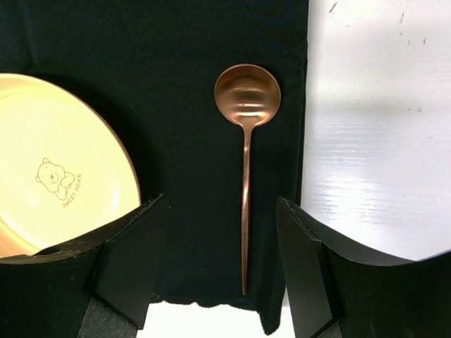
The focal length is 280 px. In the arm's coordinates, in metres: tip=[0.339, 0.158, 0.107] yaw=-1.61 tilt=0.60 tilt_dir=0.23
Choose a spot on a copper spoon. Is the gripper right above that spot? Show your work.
Copper spoon: pixel (248, 95)
Spot straight below the gripper: (243, 161)
Offset right in the picture ≈ 0.005 m
Offset up in the picture ≈ 0.052 m
Picture right, in the arm's axes = (cos(yaw), sin(yaw)) = (cos(-1.61), sin(-1.61)) = (-0.039, -0.999)
Picture up, in the arm's axes = (-sin(yaw), cos(yaw)) = (0.999, -0.039)
Move = offset right × picture right + offset up × picture up = 0.005 × (-0.039, -0.999) + 0.052 × (0.999, -0.039) = (0.052, -0.007) m
New position = tip + move = (0.339, 0.158) + (0.052, -0.007) = (0.391, 0.151) m
Distance to move = √(0.052² + (-0.007)²) = 0.052 m
Lined up (within 0.02 m)? 0.052 ≥ 0.02, so no
